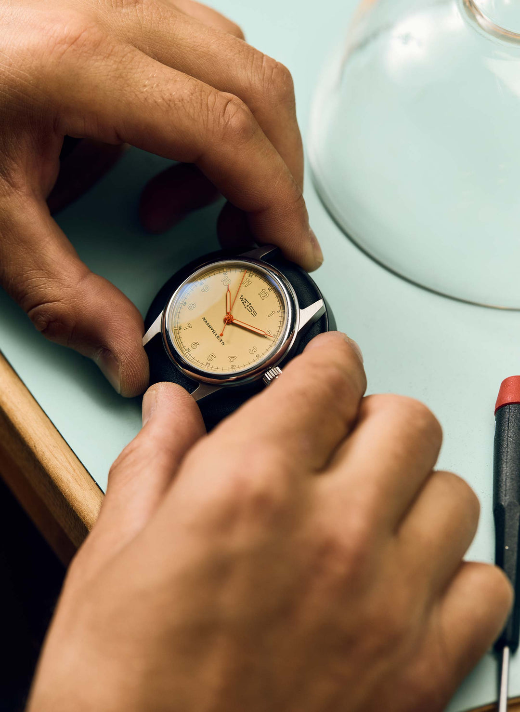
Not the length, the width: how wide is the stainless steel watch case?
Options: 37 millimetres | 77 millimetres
37 millimetres
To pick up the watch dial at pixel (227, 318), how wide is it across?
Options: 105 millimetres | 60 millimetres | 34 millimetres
34 millimetres
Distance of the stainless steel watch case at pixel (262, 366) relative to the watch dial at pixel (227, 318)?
19 millimetres
